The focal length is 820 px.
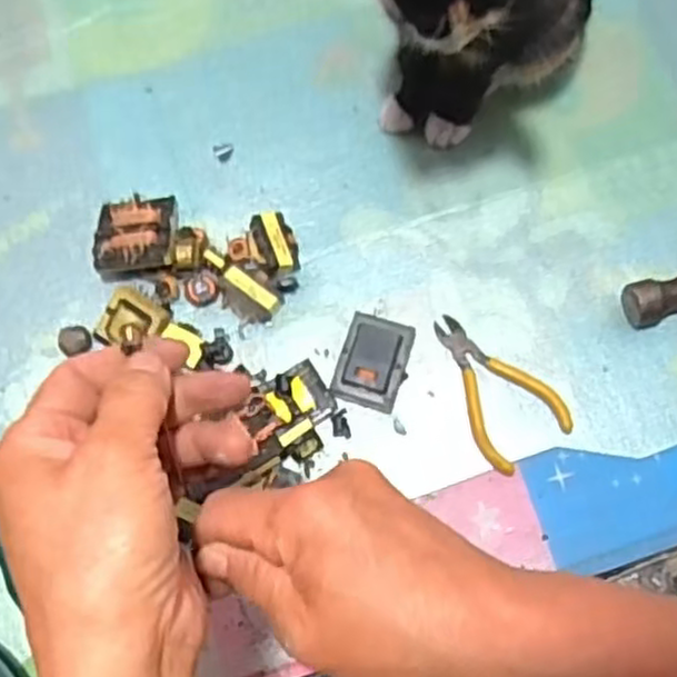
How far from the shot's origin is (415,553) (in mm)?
275

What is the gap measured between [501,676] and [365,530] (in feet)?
0.21

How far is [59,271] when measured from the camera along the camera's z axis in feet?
1.84

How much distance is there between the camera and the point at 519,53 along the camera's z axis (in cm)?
50.6

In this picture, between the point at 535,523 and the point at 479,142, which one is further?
the point at 479,142

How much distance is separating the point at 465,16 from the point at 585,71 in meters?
0.22

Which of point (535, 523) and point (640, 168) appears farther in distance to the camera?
point (640, 168)

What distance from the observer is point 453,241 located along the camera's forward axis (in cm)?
54.7

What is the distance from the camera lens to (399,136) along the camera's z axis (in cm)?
57.6

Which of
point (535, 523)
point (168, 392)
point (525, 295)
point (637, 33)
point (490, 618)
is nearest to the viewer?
point (490, 618)

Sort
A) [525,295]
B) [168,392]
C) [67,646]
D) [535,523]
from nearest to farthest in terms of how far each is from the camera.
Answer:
[67,646]
[168,392]
[535,523]
[525,295]

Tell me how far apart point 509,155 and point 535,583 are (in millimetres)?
360

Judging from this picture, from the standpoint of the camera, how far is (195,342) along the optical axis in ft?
1.72

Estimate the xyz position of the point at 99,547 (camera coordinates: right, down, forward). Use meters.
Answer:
(-0.072, 0.063, 0.247)

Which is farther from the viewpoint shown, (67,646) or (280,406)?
(280,406)

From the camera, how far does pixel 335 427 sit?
0.51m

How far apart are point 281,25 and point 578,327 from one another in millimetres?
313

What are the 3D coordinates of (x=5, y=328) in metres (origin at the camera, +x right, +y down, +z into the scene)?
(-0.219, -0.006, 0.549)

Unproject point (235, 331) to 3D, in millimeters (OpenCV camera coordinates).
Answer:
(-67, -4, 538)

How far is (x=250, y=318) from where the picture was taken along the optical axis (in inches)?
21.19

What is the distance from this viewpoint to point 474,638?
26.1 centimetres

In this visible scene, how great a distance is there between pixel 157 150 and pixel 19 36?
14.6 centimetres

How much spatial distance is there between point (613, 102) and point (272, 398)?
12.53 inches
